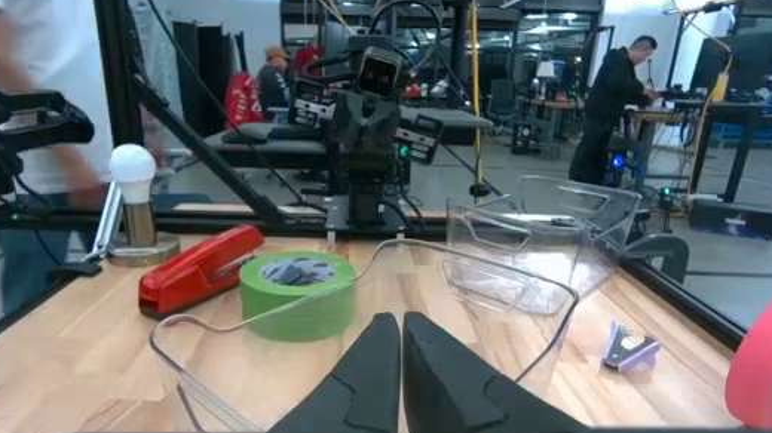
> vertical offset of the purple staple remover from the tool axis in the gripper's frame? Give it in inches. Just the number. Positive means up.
-7.5
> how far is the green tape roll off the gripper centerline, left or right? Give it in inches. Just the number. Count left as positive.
3.3
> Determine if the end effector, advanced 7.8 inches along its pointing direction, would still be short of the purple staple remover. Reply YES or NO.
YES
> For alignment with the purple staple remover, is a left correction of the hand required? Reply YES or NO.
NO
